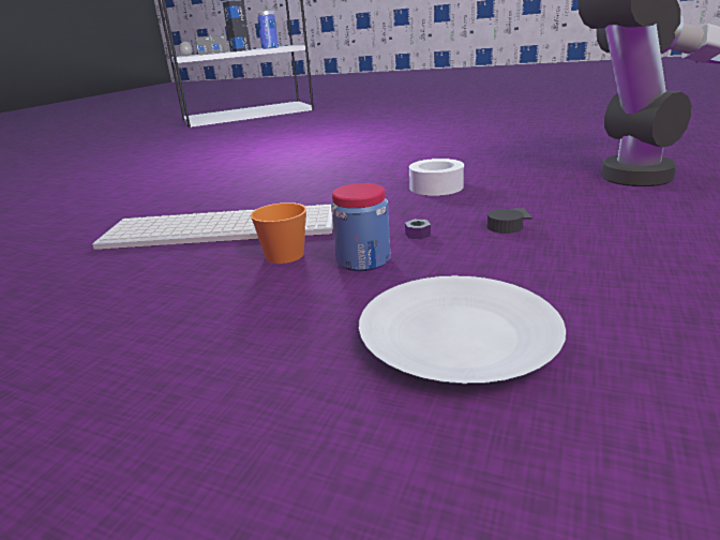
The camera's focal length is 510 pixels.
**Question:** In the actual world, the nut at column 418, row 228 is how far from the surface at column 534, row 140?
a. 345.4 cm b. 77.1 cm c. 163.2 cm d. 731.2 cm
**Answer:** b.

**Question:** In the actual world, the keyboard at column 199, row 228 is how far from the plate at column 462, row 329?
a. 55.3 cm b. 79.4 cm
**Answer:** a.

**Question:** In the actual world, the surface at column 12, row 226 is how far from the jar at column 360, row 226?
a. 83.1 cm b. 49.6 cm c. 29.7 cm
**Answer:** a.

